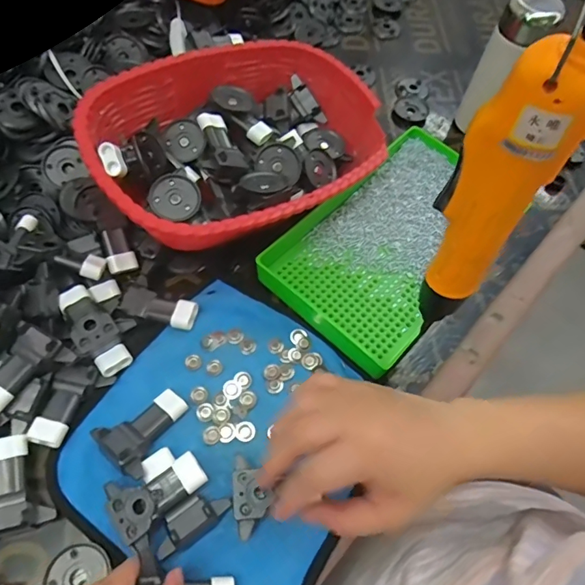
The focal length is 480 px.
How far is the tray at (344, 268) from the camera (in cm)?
44.9
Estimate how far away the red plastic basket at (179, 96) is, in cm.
44.3
